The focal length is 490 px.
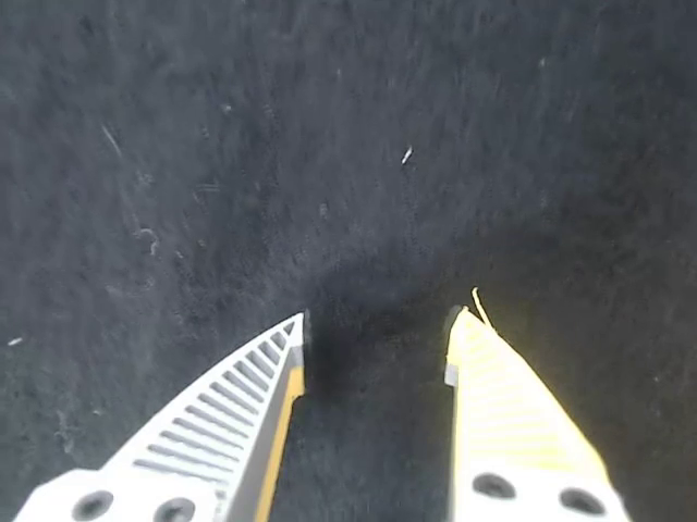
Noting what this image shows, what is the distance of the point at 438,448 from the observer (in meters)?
0.129

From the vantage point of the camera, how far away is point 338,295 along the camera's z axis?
0.126 meters

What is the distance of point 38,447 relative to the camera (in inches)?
5.09

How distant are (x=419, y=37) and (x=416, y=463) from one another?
108 mm

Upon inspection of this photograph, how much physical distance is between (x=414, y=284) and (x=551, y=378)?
43mm

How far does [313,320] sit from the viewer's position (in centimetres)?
12.7

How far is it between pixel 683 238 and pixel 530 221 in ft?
0.129

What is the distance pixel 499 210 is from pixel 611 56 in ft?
0.153

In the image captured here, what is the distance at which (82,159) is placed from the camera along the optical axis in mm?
123

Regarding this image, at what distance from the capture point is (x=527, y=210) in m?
0.125

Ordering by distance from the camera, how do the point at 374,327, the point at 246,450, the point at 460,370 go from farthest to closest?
the point at 374,327
the point at 460,370
the point at 246,450

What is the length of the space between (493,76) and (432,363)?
0.074 meters

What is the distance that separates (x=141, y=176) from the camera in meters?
0.123

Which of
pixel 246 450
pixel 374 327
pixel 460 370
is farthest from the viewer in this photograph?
pixel 374 327

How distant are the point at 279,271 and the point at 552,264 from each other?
2.73 inches

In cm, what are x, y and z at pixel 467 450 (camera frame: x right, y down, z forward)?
(2.2, 3.3, 8.3)

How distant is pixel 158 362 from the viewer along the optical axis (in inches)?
4.97

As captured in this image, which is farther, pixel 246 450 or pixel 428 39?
pixel 428 39

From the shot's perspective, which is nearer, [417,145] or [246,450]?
[246,450]

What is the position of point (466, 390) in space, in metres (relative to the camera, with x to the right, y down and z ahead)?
(0.026, 0.027, 0.098)

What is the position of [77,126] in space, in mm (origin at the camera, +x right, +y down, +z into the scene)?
(-64, -32, 123)

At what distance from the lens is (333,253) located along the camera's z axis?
0.412 feet

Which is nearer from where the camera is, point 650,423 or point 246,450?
point 246,450
